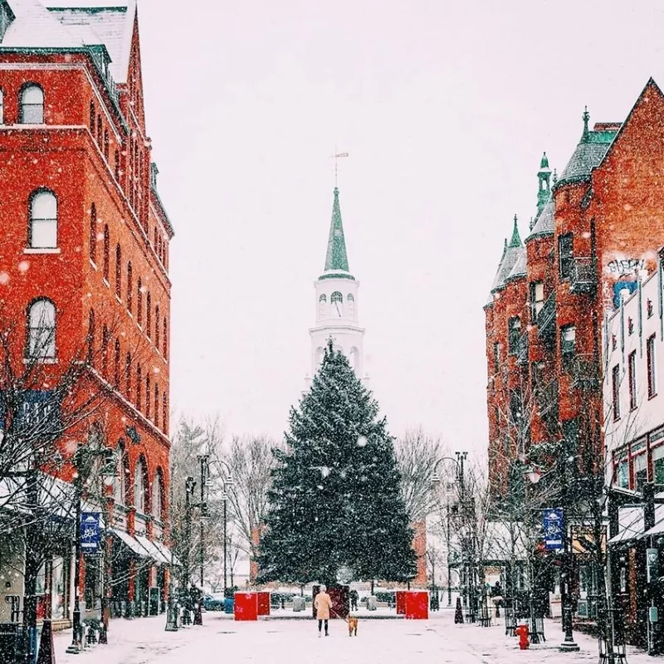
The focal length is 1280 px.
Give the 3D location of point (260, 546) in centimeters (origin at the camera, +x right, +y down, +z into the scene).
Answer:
(-327, 977, 5822)

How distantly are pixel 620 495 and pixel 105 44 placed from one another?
3823 centimetres

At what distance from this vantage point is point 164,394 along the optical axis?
227 ft

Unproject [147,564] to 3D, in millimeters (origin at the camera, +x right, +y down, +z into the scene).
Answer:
(-7469, 9416, 51719)

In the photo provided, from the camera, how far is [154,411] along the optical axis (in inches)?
2559

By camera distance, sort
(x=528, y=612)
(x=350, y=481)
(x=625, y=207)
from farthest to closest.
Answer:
(x=350, y=481), (x=625, y=207), (x=528, y=612)

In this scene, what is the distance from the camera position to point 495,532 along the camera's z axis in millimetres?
59000

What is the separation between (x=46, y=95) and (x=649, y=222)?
2240cm

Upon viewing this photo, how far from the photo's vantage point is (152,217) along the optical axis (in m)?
64.9

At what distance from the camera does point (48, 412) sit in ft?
67.4

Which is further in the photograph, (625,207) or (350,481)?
(350,481)

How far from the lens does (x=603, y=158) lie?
48594 millimetres

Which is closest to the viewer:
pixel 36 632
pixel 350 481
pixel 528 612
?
pixel 36 632

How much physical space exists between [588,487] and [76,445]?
19032mm

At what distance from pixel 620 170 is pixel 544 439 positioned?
1296cm

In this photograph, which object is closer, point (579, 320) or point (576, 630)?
point (576, 630)

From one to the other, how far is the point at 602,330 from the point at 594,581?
9.35 metres

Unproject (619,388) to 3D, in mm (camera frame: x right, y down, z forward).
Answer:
(9214, 1795, 40969)

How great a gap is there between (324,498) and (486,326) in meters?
21.9

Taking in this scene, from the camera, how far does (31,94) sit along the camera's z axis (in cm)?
4431

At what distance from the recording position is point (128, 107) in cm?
5641

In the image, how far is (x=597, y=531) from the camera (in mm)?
24219

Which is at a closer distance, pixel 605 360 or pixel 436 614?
pixel 605 360
